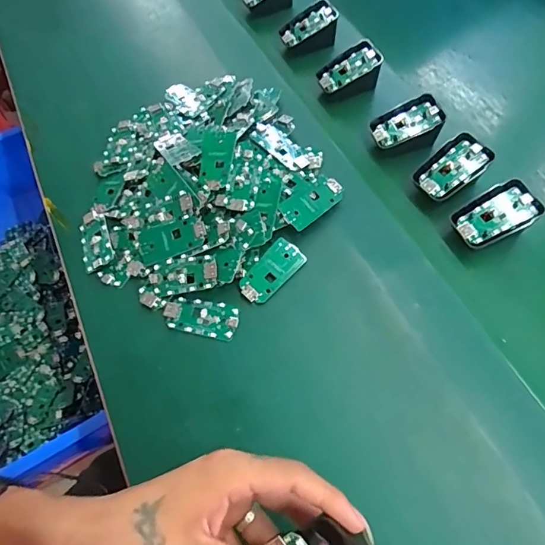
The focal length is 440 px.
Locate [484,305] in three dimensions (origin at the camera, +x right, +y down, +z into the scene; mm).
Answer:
(183, 28, 379)

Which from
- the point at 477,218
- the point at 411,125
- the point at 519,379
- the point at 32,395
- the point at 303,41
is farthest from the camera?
the point at 32,395

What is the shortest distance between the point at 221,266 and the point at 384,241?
5.83 inches

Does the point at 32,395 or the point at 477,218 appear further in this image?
the point at 32,395

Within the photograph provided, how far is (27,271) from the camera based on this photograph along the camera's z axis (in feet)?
2.648

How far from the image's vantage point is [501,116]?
481 mm

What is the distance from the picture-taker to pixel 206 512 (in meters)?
0.226

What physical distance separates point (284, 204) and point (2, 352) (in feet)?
1.973

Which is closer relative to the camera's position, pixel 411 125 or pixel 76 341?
pixel 411 125

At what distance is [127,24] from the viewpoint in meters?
0.562

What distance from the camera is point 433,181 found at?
40.9 cm

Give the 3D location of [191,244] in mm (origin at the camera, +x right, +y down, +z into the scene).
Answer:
(-71, -24, 387)

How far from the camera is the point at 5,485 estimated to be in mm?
267

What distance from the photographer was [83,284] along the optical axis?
0.411m

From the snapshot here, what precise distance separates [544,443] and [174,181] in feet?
1.193

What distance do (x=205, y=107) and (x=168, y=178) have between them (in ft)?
0.420

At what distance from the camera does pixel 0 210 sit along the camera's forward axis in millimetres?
977

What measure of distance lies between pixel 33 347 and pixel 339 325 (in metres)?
0.604

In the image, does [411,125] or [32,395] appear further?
[32,395]

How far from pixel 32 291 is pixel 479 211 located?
2.434 ft

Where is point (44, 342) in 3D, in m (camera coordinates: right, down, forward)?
(-0.390, 0.119, 0.753)

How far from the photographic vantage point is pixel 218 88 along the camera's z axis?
0.495m

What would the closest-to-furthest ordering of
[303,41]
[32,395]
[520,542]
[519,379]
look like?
[520,542] < [519,379] < [303,41] < [32,395]
